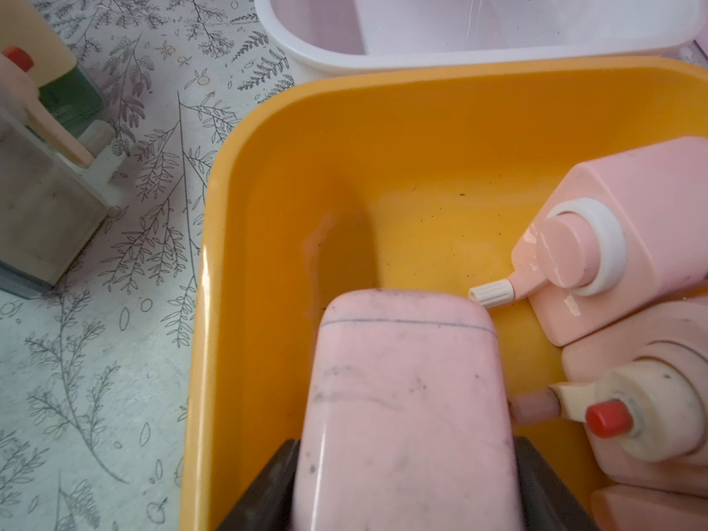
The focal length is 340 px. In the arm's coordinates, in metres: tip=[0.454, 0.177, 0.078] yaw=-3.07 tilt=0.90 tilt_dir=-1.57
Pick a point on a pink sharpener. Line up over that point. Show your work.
Pink sharpener: pixel (410, 427)
Spot straight below the gripper: (399, 461)
Error right in the picture ≈ 0.002 m
Error up in the picture ≈ 0.008 m
Picture right, in the arm's axes = (cos(yaw), sin(yaw)) = (cos(-3.07), sin(-3.07)) = (-0.997, -0.072)
Picture up, in the arm's axes = (-sin(yaw), cos(yaw)) = (0.072, -0.997)
Move = error right × picture right + error up × picture up = 0.002 × (-0.997, -0.072) + 0.008 × (0.072, -0.997) = (-0.001, -0.008) m
New position = tip + move = (0.454, 0.177) + (-0.001, -0.008) = (0.453, 0.169) m
Distance to move = √((-0.001)² + (-0.008)²) = 0.008 m
Lined up to begin with (within 0.02 m)? 0.008 < 0.02, so yes
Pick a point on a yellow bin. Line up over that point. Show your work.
Yellow bin: pixel (287, 132)
Spot straight below the gripper: (399, 461)
Error right in the picture ≈ -0.048 m
Error up in the picture ≈ 0.115 m
Picture right, in the arm's axes = (cos(yaw), sin(yaw)) = (cos(-3.07), sin(-3.07)) = (-0.997, -0.072)
Picture up, in the arm's axes = (-sin(yaw), cos(yaw)) = (0.072, -0.997)
Move = error right × picture right + error up × picture up = -0.048 × (-0.997, -0.072) + 0.115 × (0.072, -0.997) = (0.056, -0.111) m
New position = tip + move = (0.454, 0.177) + (0.056, -0.111) = (0.510, 0.066) m
Distance to move = √(0.056² + (-0.111)²) = 0.124 m
Lined up to begin with (within 0.02 m)? 0.124 ≥ 0.02, so no
